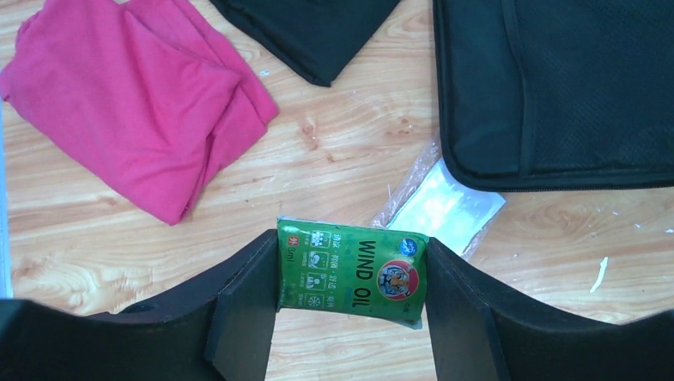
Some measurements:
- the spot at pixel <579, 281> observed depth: 311 mm
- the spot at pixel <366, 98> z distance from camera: 357 mm
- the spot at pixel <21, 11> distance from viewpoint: 422 mm
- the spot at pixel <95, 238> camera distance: 375 mm
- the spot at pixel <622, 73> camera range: 271 mm
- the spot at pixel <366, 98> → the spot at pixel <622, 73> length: 208 mm
